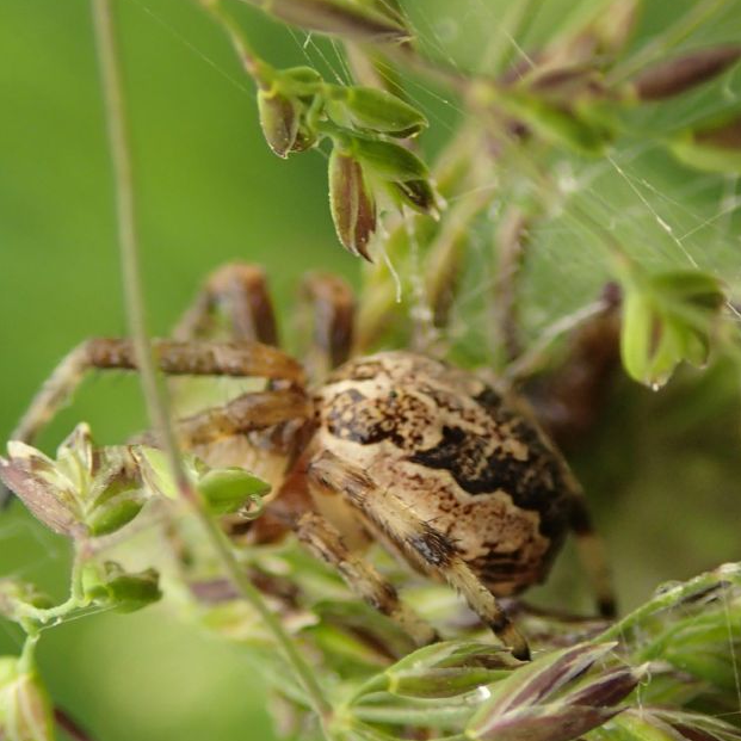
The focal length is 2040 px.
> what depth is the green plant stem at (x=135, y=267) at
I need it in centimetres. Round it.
Approx. 4 cm.
